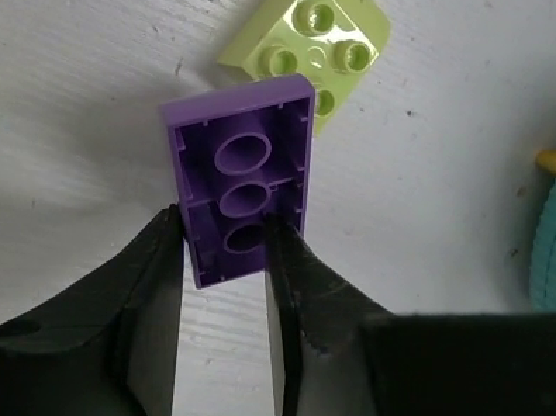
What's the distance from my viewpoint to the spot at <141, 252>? 0.110 m
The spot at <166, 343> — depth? 0.114 m
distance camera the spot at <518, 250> 0.240 m
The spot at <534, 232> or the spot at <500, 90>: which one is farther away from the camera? The spot at <534, 232>
